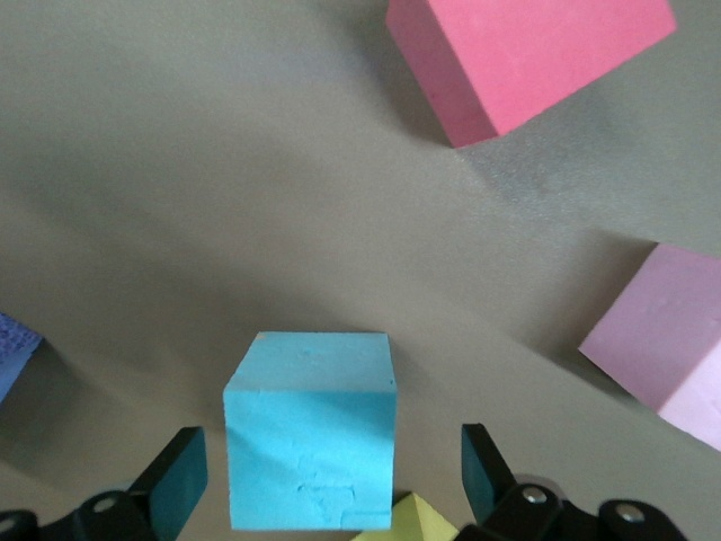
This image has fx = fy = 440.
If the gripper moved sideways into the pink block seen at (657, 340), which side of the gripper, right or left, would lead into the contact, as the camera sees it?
right
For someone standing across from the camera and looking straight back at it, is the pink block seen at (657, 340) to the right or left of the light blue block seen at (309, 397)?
left
